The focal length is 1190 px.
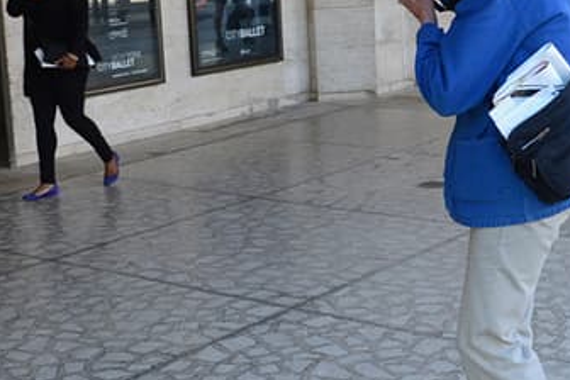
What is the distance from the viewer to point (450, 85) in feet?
9.65

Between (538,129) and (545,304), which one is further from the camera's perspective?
(545,304)

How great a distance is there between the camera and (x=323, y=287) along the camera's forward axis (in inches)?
223

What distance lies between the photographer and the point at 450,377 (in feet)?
14.7

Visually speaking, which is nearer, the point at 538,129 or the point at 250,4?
the point at 538,129

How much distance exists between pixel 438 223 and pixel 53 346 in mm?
2610

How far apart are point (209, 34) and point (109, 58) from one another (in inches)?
50.1

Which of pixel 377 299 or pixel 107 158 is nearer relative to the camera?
pixel 377 299

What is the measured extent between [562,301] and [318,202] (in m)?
2.40

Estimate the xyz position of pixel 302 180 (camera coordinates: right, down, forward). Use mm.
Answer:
(119, -64, 8086)

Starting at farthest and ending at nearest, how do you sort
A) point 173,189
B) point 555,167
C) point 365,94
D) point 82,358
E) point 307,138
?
point 365,94 > point 307,138 > point 173,189 > point 82,358 > point 555,167

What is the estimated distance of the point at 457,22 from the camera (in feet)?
9.81

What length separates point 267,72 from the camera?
1124 centimetres

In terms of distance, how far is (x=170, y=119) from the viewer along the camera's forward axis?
10281 mm

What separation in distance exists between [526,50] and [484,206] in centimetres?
41

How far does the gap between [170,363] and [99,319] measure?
70 centimetres

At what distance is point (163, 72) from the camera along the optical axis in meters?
10.1

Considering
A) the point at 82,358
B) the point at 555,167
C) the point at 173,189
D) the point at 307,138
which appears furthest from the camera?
the point at 307,138

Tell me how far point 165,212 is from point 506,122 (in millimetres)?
4582

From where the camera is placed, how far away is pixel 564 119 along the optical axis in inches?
115

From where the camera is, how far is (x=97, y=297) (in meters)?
5.66

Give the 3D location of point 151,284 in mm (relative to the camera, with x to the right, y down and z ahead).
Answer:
(-651, 459, 5838)

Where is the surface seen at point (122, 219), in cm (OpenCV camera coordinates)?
(-98, 18, 721)
